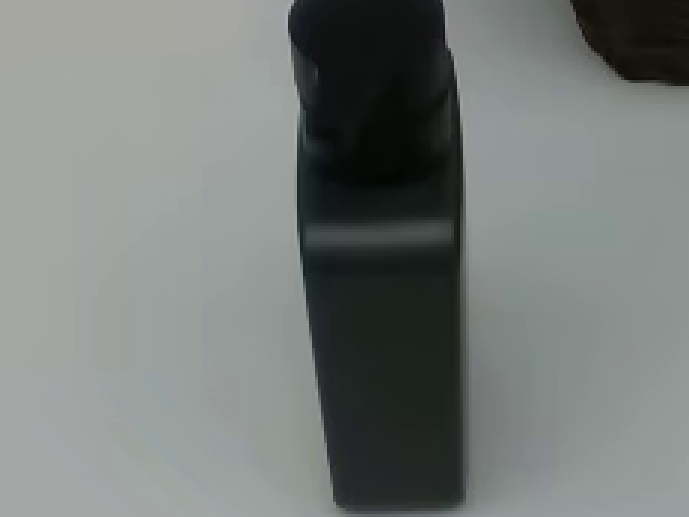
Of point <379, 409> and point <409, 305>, point <409, 305> is higher.
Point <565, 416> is 0 millimetres above the table.
